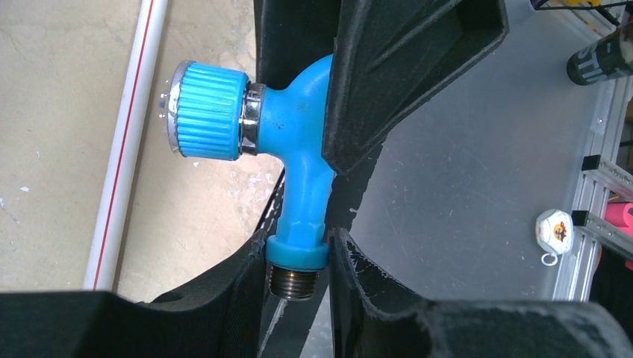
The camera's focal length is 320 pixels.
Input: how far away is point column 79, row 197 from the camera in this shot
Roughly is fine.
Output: Around 34 cm
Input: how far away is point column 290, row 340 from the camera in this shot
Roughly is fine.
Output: Around 39 cm
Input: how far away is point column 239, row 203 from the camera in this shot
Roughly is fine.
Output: Around 39 cm
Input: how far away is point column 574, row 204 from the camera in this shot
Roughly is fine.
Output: Around 59 cm
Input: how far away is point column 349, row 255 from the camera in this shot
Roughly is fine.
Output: Around 11 cm
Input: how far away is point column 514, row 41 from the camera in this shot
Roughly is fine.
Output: Around 57 cm
